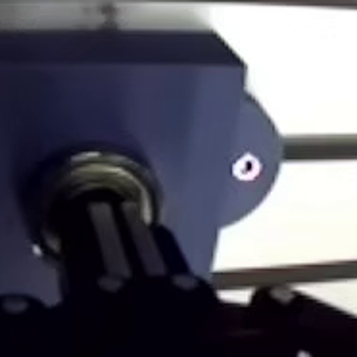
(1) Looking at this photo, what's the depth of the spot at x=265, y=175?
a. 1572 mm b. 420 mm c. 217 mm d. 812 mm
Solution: c
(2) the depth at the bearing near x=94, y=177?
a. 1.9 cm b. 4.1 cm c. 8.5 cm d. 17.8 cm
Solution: d
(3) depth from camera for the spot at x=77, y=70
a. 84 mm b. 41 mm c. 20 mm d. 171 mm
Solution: d
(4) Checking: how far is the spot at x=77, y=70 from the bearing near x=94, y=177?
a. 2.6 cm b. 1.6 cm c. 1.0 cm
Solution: a
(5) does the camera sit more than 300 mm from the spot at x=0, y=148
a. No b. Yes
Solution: a
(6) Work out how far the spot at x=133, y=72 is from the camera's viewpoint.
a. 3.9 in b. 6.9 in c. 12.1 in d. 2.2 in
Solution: b
